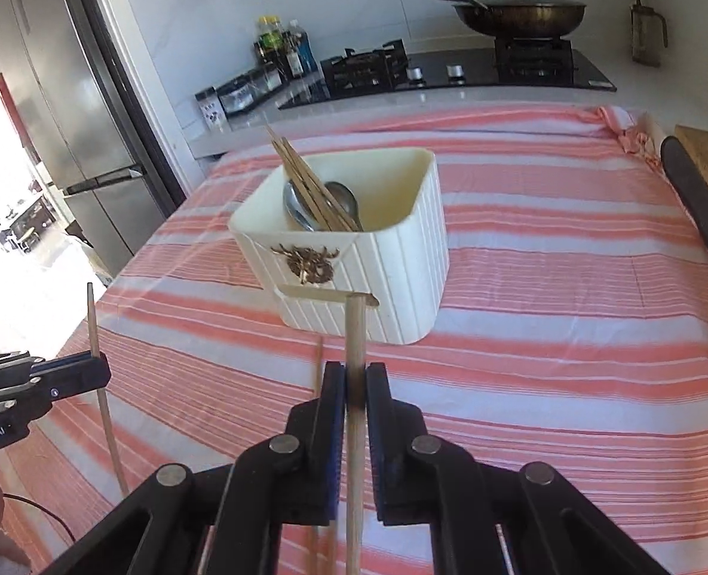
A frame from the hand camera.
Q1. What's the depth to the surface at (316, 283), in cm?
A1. 29.2 cm

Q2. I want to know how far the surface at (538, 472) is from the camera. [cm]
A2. 6.4 cm

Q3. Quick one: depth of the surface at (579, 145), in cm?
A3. 46.8 cm

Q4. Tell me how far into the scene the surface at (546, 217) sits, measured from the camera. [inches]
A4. 14.8 in

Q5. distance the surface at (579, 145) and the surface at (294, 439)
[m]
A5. 0.596 m

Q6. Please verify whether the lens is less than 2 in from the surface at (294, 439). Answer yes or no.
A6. No

